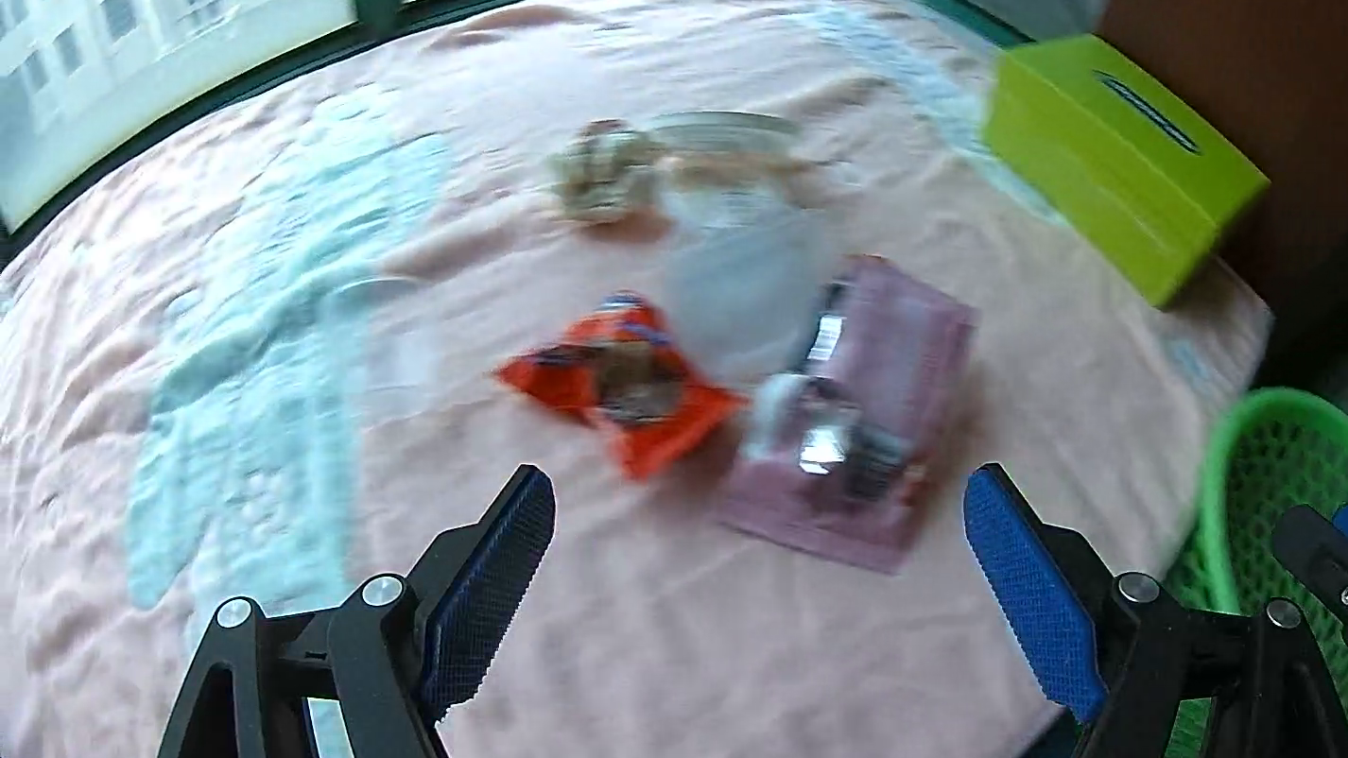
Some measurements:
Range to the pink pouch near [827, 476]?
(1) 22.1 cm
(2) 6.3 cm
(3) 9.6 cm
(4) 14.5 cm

(1)

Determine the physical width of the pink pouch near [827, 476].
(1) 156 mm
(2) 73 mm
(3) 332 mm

(2)

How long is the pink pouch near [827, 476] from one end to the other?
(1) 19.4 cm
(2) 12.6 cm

(2)

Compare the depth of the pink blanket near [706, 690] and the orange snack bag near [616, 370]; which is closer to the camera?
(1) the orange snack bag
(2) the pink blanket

(2)

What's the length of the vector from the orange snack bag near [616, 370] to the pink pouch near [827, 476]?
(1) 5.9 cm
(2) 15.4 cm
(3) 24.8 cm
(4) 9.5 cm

(4)

